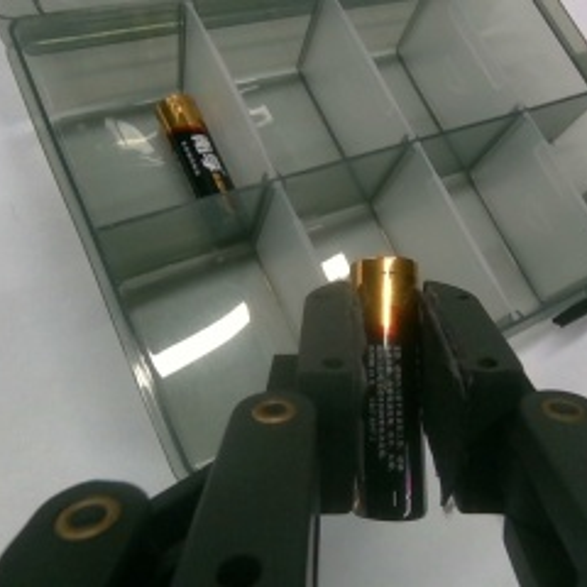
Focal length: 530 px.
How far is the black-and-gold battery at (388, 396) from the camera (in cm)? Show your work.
Actual size ≈ 4.6 cm
Opposite edges: (387, 257), (390, 519)
Apparent size = √((390 − 387)² + (519 − 257)²) = 262 px
Distance = focal length × actual size ÷ apparent size = 530 × 4.6 ÷ 262 = 9.3 cm
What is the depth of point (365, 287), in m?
0.099
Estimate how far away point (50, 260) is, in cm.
16.0
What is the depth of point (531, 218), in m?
0.197
